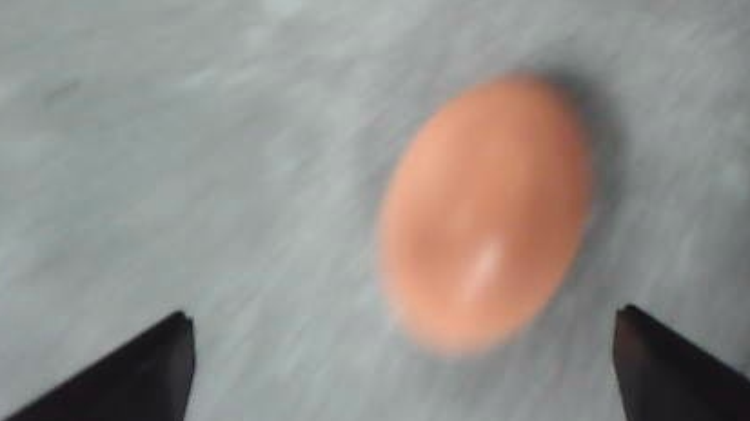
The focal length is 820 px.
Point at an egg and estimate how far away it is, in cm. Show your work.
Pixel: (487, 196)
Edges: (396, 169), (573, 257)
Apparent size = sqrt((573 - 396)**2 + (257 - 169)**2) = 198 px
True size ~ 4.1 cm
Depth = focal length * true size / apparent size = 820 * 4.1 / 198 = 17.0 cm
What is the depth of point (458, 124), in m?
0.169
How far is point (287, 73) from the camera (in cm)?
22.2
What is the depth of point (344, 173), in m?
0.212
